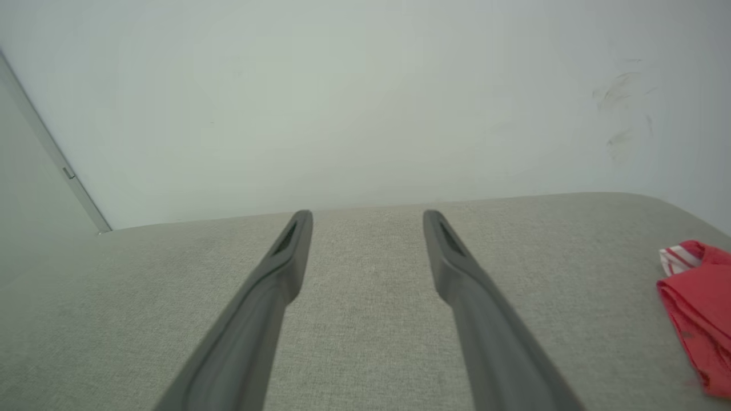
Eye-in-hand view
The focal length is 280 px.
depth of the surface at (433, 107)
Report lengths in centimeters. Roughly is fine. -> Approx. 56 centimeters.
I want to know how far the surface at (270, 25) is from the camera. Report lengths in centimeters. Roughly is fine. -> Approx. 54 centimeters.
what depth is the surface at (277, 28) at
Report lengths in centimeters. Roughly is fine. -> Approx. 54 centimeters.
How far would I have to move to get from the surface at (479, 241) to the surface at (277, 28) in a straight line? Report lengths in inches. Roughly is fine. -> Approx. 21 inches.
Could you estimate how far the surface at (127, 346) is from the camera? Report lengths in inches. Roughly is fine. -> Approx. 11 inches.
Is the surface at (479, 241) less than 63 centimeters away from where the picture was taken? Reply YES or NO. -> YES.
